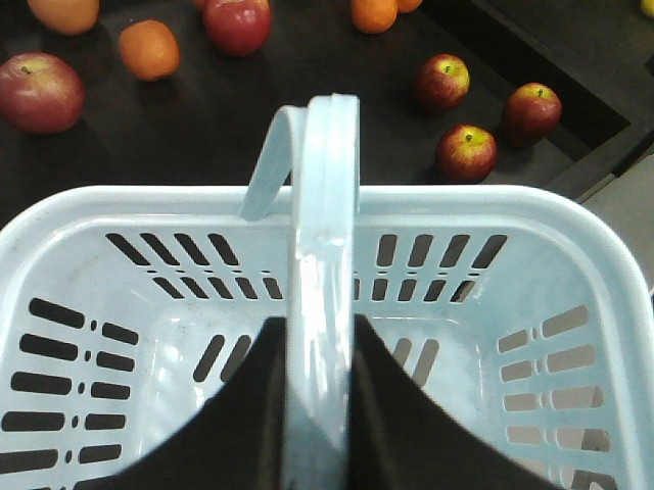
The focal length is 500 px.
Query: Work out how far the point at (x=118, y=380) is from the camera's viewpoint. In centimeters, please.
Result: 30.3 cm.
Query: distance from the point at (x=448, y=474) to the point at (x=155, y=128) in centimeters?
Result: 64.1 cm.
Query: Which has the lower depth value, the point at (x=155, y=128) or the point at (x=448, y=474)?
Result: The point at (x=448, y=474).
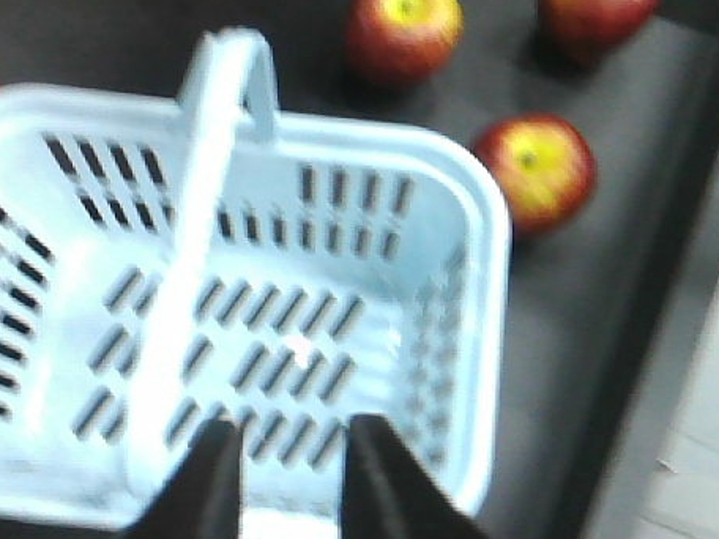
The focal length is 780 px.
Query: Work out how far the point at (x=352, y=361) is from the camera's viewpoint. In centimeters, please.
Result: 47.2 cm.
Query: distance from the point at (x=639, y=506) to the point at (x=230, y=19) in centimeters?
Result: 40.5 cm.
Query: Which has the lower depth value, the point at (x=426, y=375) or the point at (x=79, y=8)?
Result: The point at (x=426, y=375).
